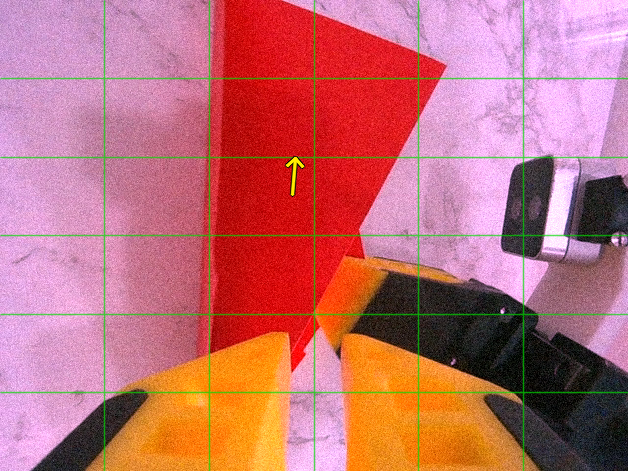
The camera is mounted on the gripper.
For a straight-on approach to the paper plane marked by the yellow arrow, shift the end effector 1 cm to the left and 4 cm up.
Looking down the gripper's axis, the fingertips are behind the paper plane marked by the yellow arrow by 4 cm.
